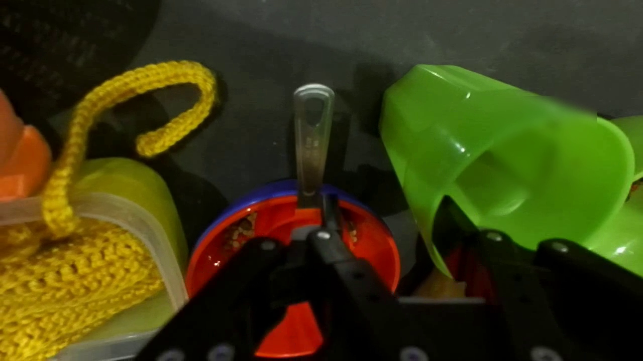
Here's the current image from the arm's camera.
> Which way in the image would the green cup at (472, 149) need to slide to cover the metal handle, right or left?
left
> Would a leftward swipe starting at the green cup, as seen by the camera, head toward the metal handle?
yes
